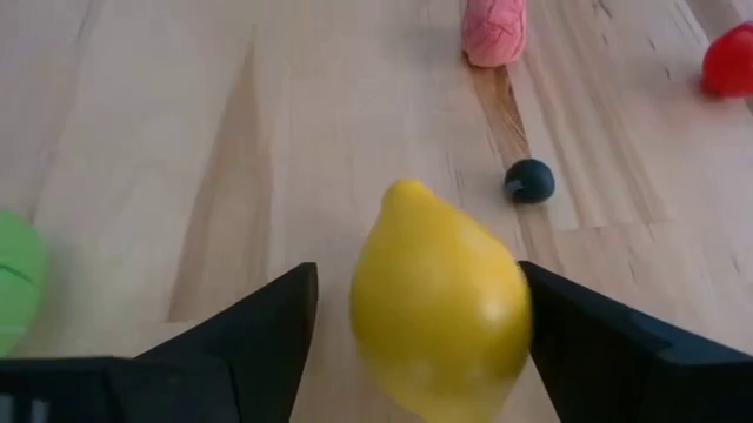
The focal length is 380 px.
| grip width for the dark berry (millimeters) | 16 |
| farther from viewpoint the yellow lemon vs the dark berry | dark berry |
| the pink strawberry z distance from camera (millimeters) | 140 |
